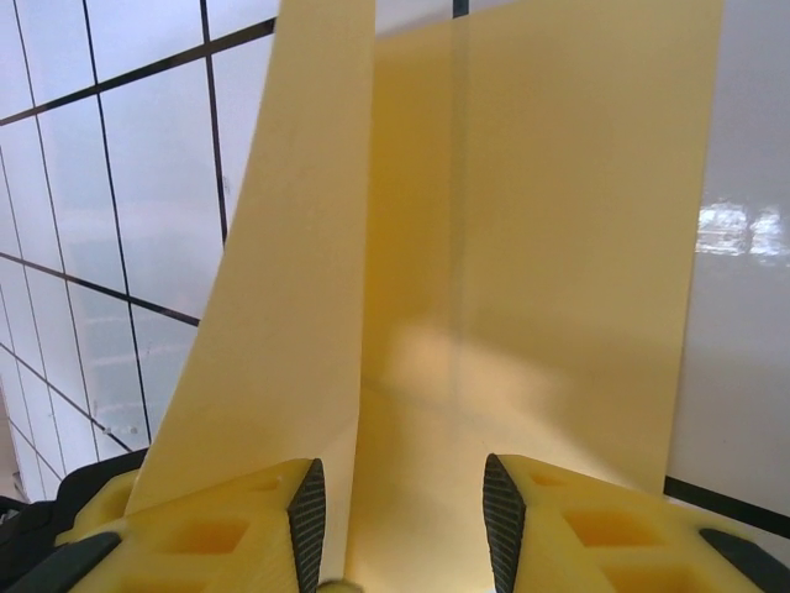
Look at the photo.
Centering the claw on the yellow paper located at (541, 124) means moving it three centimetres to the right and six centimetres up.
Only counting the approach direction, the yellow paper located at (541, 124) is forward of the fingertip plane by three centimetres.
